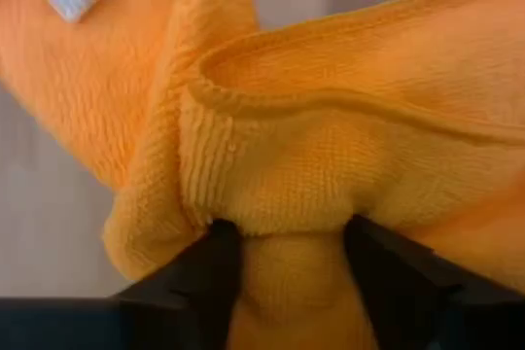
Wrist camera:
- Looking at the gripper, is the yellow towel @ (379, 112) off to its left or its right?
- right
